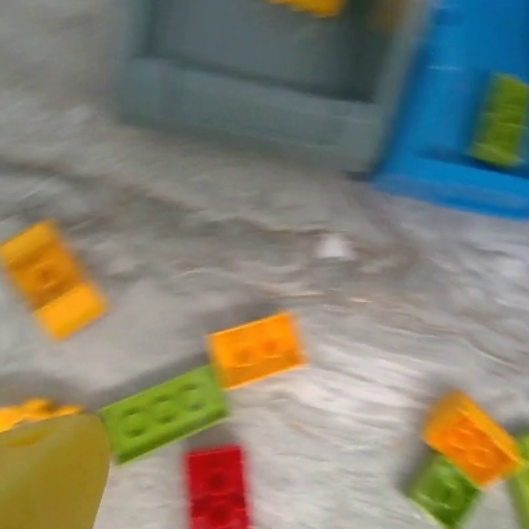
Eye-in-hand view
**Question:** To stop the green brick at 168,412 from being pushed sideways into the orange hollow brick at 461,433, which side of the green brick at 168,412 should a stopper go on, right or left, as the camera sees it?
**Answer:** right

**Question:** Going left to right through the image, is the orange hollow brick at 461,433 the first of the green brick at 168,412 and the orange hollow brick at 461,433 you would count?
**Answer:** no

